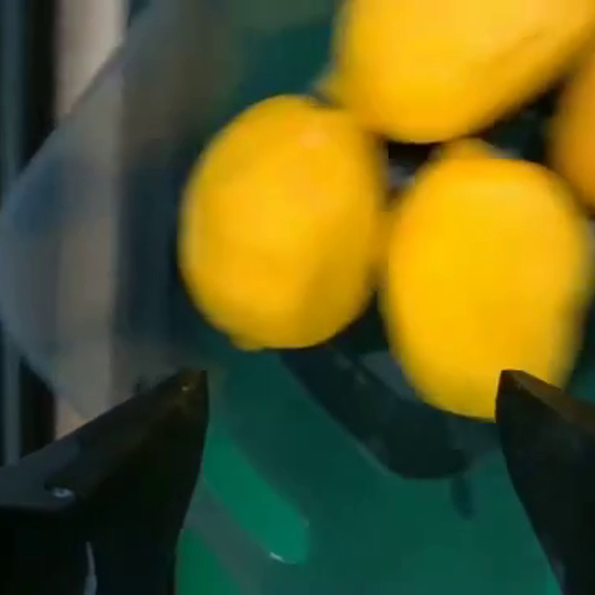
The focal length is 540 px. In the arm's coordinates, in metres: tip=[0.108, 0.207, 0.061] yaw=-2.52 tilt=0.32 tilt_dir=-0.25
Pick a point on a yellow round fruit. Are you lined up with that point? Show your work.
Yellow round fruit: at (285, 197)
Where the gripper would land: (363, 334)
Offset right in the picture ~ -0.016 m
Offset up in the picture ~ 0.042 m
Picture right, in the arm's axes = (cos(yaw), sin(yaw)) = (cos(-2.52), sin(-2.52)) = (-0.813, -0.582)
Picture up, in the arm's axes = (-sin(yaw), cos(yaw)) = (0.582, -0.813)
Move = offset right * picture right + offset up * picture up = -0.016 * (-0.813, -0.582) + 0.042 * (0.582, -0.813) = (0.037, -0.025) m
Goal = tip + move = (0.108, 0.207) + (0.037, -0.025) = (0.145, 0.182) m
Length of the move = sqrt(0.037**2 + (-0.025)**2) = 0.045 m
Lined up (within 0.02 m)? 0.045 >= 0.02, so no
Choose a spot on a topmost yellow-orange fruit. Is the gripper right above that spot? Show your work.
Topmost yellow-orange fruit: at (442, 60)
Where the gripper would land: (363, 334)
Offset right in the picture ~ 0.020 m
Offset up in the picture ~ 0.071 m
Picture right, in the arm's axes = (cos(yaw), sin(yaw)) = (cos(-2.52), sin(-2.52)) = (-0.813, -0.582)
Picture up, in the arm's axes = (-sin(yaw), cos(yaw)) = (0.582, -0.813)
Move = offset right * picture right + offset up * picture up = 0.020 * (-0.813, -0.582) + 0.071 * (0.582, -0.813) = (0.025, -0.069) m
Goal = tip + move = (0.108, 0.207) + (0.025, -0.069) = (0.133, 0.138) m
Length of the move = sqrt(0.025**2 + (-0.069)**2) = 0.073 m
Lined up (within 0.02 m)? 0.073 >= 0.02, so no
